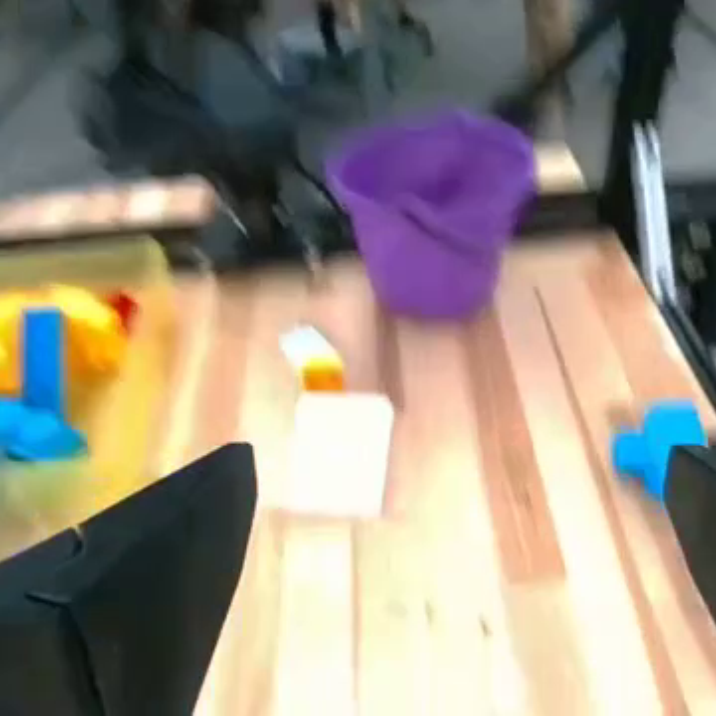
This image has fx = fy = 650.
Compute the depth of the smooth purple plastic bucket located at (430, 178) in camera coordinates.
I'd say 58.7 cm.

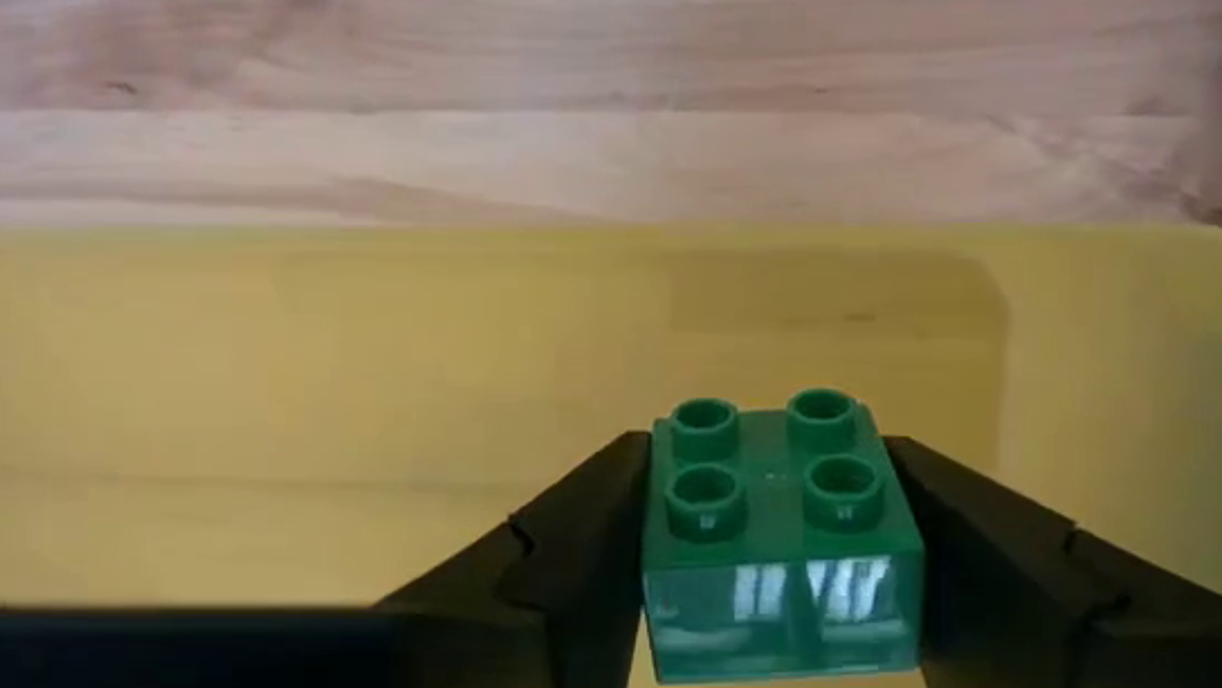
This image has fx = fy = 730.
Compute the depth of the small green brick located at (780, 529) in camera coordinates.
I'd say 8.6 cm.

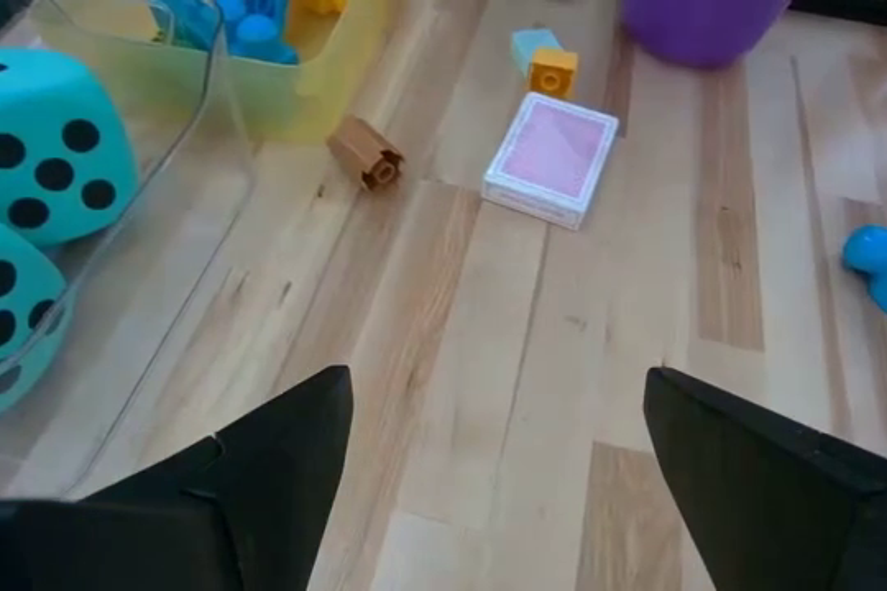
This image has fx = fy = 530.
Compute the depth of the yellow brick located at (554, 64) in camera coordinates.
I'd say 37.2 cm.

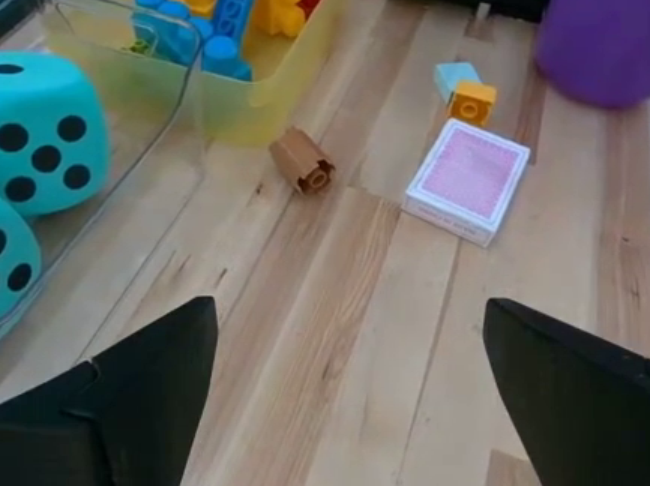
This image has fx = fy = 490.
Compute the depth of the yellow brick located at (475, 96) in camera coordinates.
I'd say 38.0 cm.

